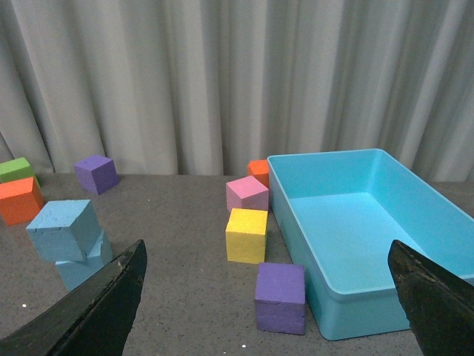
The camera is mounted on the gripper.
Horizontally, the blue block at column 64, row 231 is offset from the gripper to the left.
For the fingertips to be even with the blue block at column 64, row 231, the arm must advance 20 centimetres.
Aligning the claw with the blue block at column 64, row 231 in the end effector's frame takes 22 centimetres left and 16 centimetres down.
